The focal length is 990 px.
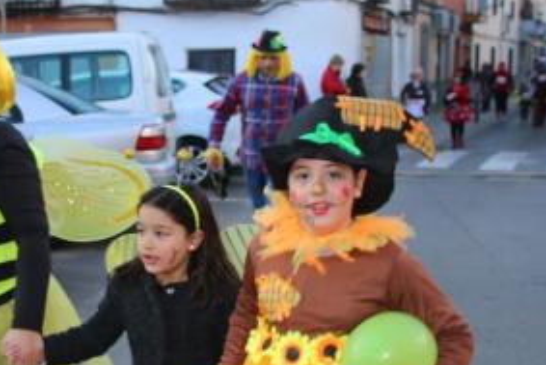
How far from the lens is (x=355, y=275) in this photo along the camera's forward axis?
7.42 feet

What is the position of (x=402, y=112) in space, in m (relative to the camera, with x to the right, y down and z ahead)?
(0.29, -0.16, 2.31)

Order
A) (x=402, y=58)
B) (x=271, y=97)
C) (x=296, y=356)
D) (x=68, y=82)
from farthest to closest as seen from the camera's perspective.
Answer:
(x=402, y=58)
(x=68, y=82)
(x=271, y=97)
(x=296, y=356)

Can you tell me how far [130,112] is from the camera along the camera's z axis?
9363 millimetres

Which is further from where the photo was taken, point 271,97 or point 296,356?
point 271,97

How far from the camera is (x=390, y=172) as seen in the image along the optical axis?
2.32 m

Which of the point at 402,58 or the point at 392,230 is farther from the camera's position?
the point at 402,58

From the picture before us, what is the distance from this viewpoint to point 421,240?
8939 millimetres

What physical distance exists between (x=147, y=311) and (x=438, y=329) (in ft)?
2.72

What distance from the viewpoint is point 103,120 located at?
8407 millimetres

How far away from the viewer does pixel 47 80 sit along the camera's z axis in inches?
414

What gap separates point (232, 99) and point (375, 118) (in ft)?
18.8

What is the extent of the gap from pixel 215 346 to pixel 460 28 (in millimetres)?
37430

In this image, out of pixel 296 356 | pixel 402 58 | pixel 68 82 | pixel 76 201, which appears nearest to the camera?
pixel 296 356

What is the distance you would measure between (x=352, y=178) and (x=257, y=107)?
18.1 ft

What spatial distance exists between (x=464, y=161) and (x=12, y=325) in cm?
1433

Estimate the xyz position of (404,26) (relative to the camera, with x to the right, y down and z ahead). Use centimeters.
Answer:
(367, -440, 2896)

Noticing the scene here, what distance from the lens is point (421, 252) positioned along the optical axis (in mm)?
8351

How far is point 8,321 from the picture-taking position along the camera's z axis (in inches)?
113

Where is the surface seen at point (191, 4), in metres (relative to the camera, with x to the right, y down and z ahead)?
(-1.70, -3.69, 20.86)

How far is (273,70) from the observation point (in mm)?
7760

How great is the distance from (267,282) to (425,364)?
0.45 meters

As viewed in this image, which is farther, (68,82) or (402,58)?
(402,58)
